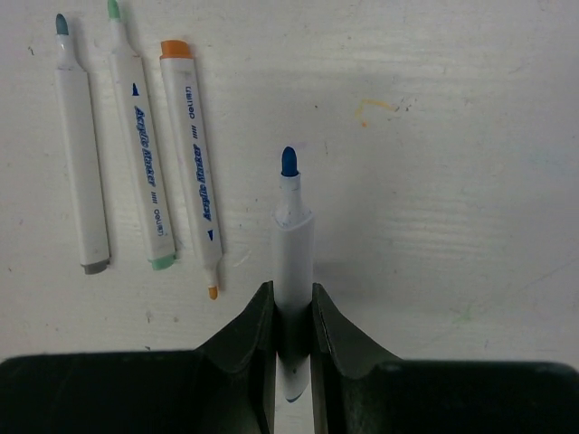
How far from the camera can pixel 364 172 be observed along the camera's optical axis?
5.78 inches

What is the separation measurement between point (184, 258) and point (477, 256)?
133 mm

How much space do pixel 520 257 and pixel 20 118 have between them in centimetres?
22.9

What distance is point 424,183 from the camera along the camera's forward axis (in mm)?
145

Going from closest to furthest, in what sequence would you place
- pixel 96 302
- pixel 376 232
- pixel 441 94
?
pixel 441 94 < pixel 376 232 < pixel 96 302

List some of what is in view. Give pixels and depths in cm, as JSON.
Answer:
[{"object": "white marker barrel", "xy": [294, 245], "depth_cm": 12.8}]

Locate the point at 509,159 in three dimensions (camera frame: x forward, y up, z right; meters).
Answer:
(0.138, 0.025, 0.083)

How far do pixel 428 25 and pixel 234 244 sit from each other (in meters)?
0.118

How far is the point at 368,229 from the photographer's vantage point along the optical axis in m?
0.154

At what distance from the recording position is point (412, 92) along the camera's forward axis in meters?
0.135

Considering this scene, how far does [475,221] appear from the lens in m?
0.147

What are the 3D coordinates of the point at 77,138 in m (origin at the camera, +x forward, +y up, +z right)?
(0.151, 0.036, -0.094)

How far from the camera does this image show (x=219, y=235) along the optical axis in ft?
0.523

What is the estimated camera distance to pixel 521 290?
0.506 feet

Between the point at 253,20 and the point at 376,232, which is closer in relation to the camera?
the point at 253,20

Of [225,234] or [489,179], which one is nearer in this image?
[489,179]

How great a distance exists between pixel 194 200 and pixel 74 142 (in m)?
0.058

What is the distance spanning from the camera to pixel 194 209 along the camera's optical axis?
0.495 feet
